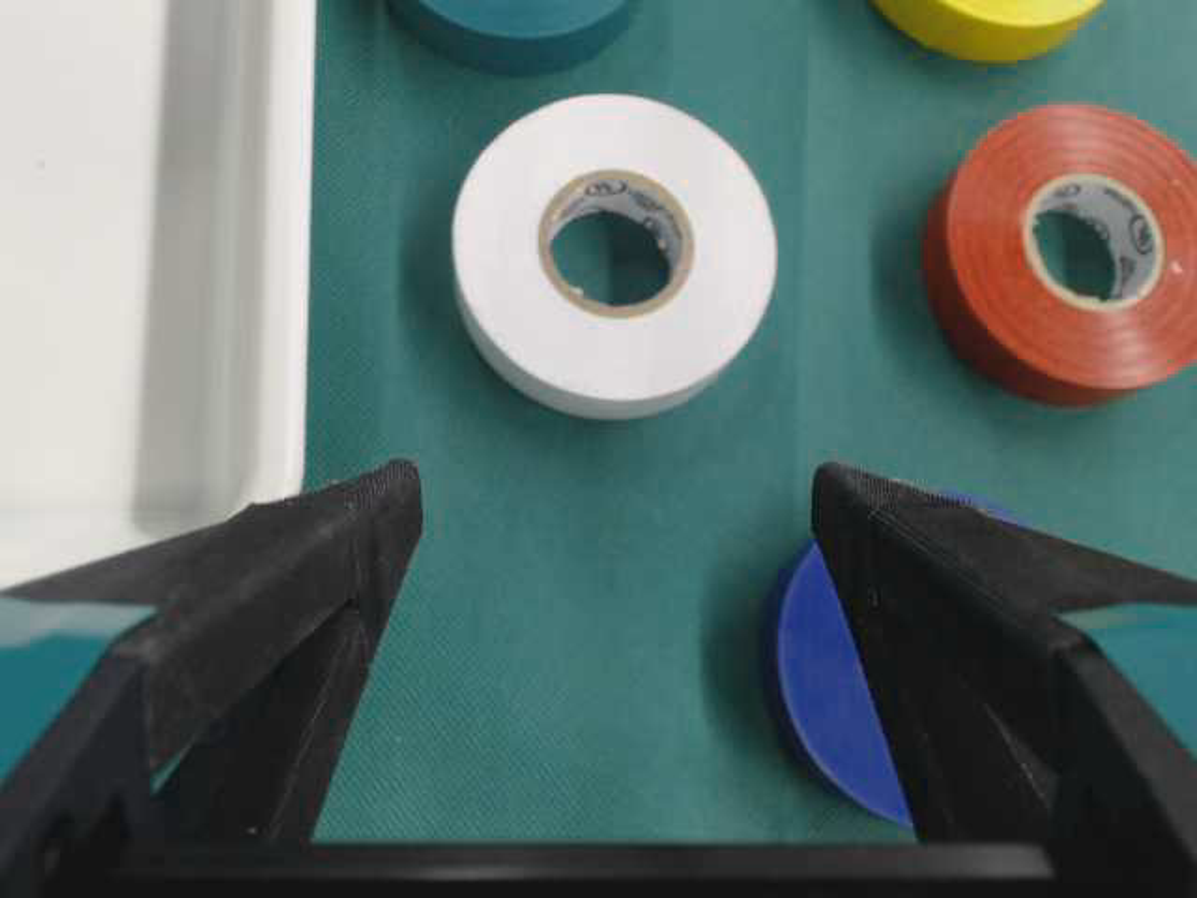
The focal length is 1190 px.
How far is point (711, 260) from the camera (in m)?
0.278
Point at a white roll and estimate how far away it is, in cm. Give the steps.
Pixel: (633, 158)
Opposite edges: (614, 96), (614, 418)
Apparent span = 418 - 96 = 322 px
True span ≈ 7.7 cm
Depth = focal length × true span / apparent span = 1190 × 7.7 / 322 = 28.5 cm
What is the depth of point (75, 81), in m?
0.287
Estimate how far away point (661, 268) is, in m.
0.295
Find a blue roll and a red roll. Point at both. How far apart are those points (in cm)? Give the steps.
Blue roll: at (496, 36), depth ≈ 28.6 cm
Red roll: at (1061, 347), depth ≈ 28.1 cm
Gap in the image plane ≈ 15.4 cm
Depth gap = 28.6 - 28.1 = 0.5 cm
Straight-line distance = √(gap in the image plane² + depth gap²) = √(15.4² + 0.5²) = 15.4 cm
